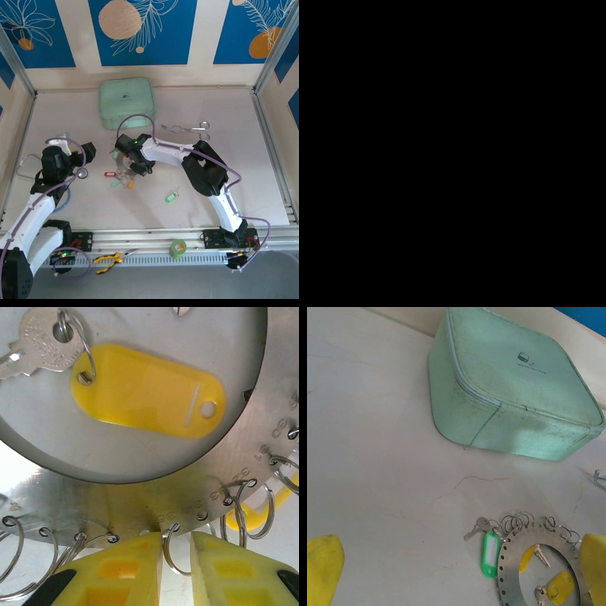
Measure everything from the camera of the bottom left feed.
Starting from the current fingertip position, how should the arm move in the gripper frame to reach the yellow-tagged key at (144, 390)?
left 10 mm, up 57 mm, forward 6 mm

